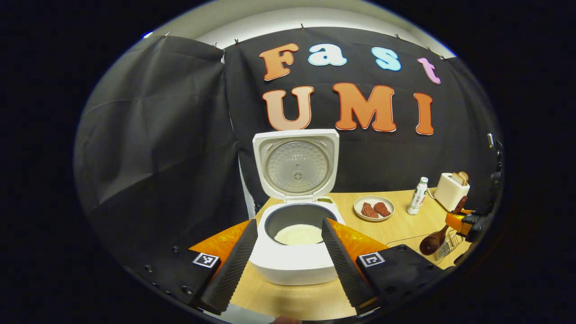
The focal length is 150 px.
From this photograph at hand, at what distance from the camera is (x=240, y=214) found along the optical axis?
1096 mm

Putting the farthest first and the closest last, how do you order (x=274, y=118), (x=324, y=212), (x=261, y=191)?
(x=261, y=191)
(x=274, y=118)
(x=324, y=212)

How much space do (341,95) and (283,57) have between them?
51.9cm

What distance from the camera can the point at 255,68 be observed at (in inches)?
31.91

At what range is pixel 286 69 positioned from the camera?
74.5 centimetres

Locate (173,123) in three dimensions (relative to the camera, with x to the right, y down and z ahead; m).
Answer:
(-0.574, -0.235, 0.521)

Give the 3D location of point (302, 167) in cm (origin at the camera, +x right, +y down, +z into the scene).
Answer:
(4.4, 0.7, 43.0)

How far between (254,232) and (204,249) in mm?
65

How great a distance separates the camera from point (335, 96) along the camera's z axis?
689 millimetres

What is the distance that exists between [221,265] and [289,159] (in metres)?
0.37

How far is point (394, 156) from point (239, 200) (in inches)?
46.24

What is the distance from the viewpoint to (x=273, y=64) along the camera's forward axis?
759 mm

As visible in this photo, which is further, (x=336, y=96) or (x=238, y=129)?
(x=238, y=129)

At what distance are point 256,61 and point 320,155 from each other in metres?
0.98

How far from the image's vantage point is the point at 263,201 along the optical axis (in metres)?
1.21

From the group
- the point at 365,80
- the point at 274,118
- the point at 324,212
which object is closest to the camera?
the point at 324,212

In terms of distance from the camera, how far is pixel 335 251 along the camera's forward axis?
9.3 cm

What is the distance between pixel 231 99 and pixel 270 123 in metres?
0.40

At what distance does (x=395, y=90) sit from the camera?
1.770 ft

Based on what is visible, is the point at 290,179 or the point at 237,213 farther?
the point at 237,213

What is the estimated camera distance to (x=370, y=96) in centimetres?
60.5

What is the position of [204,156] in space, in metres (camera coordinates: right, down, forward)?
(-0.501, -0.056, 0.761)

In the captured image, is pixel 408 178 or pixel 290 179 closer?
pixel 290 179
